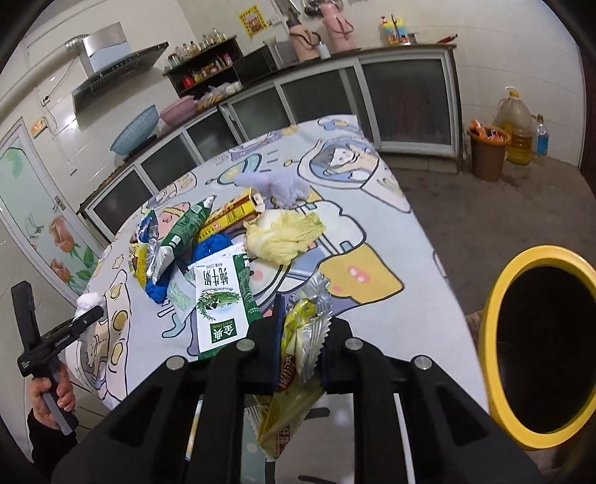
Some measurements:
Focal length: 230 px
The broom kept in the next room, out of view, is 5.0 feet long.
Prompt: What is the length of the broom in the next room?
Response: The broom in the next room is 5.0 feet long.

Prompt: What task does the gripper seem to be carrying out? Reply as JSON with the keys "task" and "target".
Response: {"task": "clearing rubbish from the table", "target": "crumpled wrapper"}

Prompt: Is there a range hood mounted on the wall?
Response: Yes, there is.

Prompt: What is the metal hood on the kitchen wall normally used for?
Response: Drawing away cooking smoke and fumes

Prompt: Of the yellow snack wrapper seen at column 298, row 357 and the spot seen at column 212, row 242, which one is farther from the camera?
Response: The spot seen at column 212, row 242.

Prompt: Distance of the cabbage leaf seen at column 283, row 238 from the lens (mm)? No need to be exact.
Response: 277 mm.

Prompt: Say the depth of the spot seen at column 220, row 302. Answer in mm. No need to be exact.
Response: 234 mm.

